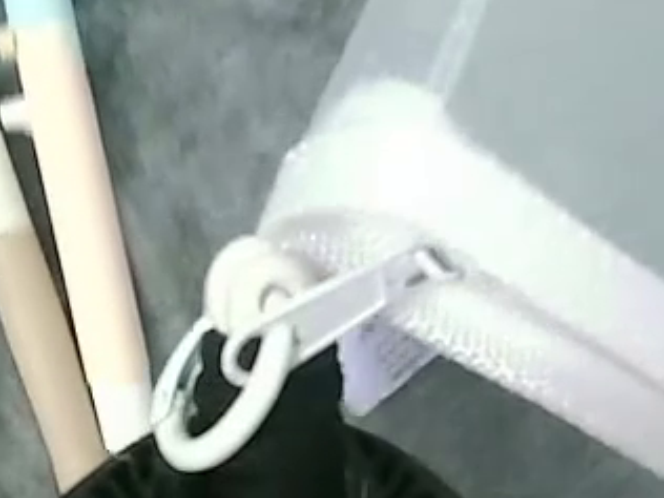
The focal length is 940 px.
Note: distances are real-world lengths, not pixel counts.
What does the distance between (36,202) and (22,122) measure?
1.5 cm

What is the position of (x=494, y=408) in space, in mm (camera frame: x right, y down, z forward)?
(33, 33, 193)

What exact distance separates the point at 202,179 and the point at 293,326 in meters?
0.076

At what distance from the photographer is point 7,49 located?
0.596ft

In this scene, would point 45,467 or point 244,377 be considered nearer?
point 244,377

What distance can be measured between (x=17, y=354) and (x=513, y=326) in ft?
0.319

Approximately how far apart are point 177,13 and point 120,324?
0.204ft

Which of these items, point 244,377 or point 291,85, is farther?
point 291,85

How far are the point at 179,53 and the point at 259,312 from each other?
84 mm

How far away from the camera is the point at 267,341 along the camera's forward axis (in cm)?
11.9

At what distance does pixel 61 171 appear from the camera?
0.580 ft

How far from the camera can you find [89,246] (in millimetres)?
177

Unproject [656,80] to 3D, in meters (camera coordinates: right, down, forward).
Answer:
(0.066, -0.034, 0.194)

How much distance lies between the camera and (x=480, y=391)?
192 mm

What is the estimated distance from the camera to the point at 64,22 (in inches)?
7.10

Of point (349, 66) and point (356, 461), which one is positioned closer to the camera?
point (356, 461)

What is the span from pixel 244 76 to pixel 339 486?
0.315 ft

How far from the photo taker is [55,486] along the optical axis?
0.185 meters

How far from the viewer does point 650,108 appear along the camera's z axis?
0.634 feet

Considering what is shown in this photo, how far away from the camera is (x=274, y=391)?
0.383ft

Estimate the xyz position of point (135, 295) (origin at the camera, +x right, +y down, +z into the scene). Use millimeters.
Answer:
(-39, 9, 187)
